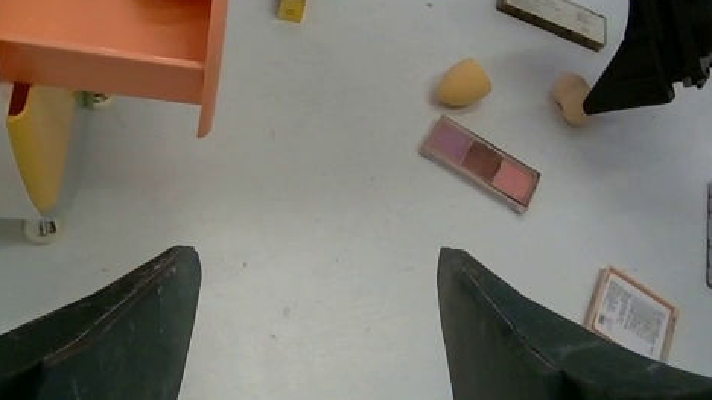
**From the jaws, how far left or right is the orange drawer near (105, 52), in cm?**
8.9 centimeters left

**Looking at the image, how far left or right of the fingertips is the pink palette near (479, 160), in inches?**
5.1 inches right

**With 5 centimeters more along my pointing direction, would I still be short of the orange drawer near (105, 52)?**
yep

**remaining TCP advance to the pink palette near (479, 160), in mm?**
~279 millimeters

